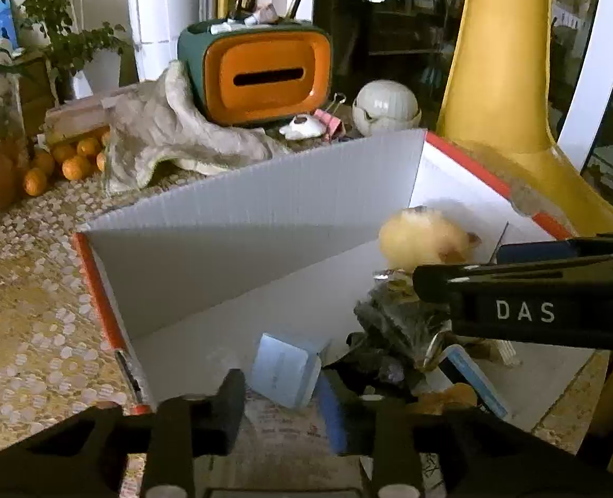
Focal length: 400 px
From the lens, pixel (169, 77) is about 45 cm away.
Pixel (402, 68) sits 245 cm from the camera.
Looking through the camera, pixel (174, 161) is about 44 cm away.
From the viewpoint of this photo, pixel (169, 345) is 26 cm away.
Seen from the camera, of pixel (1, 352) and pixel (58, 483) the further one is pixel (1, 352).
The range from the camera to pixel (566, 362) is 27 cm.
